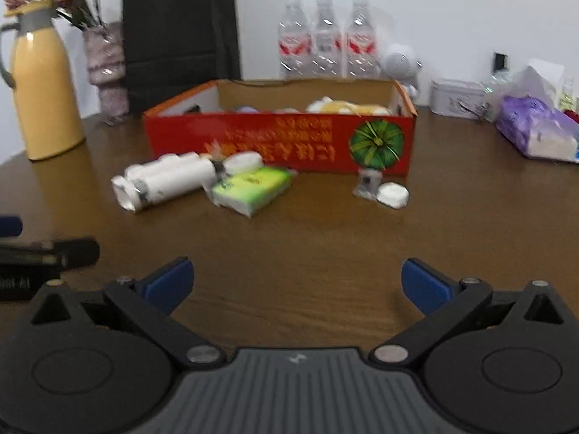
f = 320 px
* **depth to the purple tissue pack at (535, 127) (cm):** 36.1
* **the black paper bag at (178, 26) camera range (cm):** 56.6
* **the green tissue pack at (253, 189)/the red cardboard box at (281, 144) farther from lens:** red cardboard box
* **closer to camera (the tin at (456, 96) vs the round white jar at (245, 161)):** round white jar
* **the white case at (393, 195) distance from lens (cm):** 29.5
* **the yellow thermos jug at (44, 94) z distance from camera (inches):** 17.6
